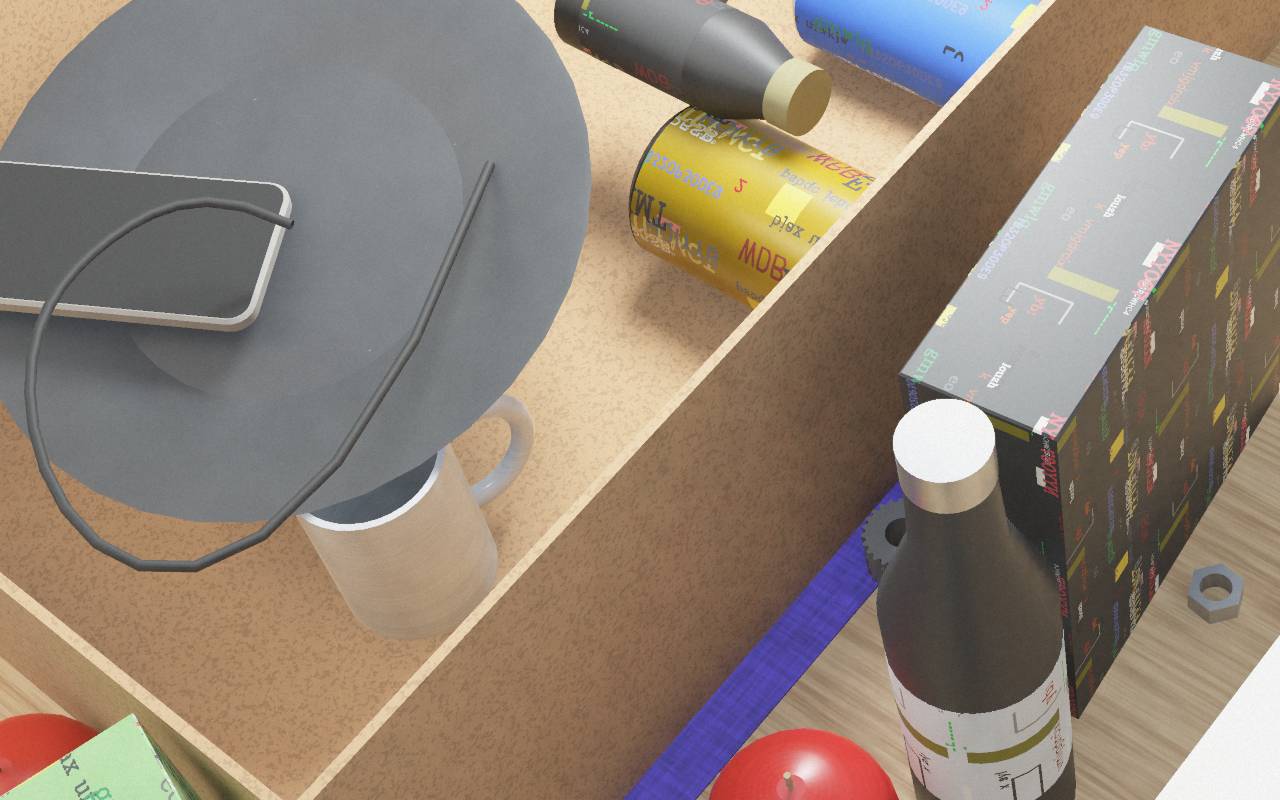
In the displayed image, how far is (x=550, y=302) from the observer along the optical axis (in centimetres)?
88.7

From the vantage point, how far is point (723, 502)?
0.828 m

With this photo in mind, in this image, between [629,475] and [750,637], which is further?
[750,637]

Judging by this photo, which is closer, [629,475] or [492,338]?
[629,475]

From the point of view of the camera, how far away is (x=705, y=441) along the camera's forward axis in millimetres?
797

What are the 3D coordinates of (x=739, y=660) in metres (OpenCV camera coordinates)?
(0.040, 0.104, 0.900)

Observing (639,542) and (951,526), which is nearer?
(951,526)

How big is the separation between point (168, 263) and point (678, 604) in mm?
260

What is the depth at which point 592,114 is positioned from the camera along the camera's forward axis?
1091mm

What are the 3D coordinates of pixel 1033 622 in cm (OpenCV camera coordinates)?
(12.6, 7.1, 72.1)

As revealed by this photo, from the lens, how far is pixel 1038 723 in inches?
29.99

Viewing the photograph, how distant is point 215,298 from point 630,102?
0.871ft

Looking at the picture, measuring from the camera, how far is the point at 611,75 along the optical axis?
3.622 feet

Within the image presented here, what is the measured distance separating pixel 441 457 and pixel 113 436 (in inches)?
5.44

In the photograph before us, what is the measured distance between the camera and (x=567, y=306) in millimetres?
1024

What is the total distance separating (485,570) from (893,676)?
0.230 meters

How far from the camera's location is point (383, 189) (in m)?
0.937
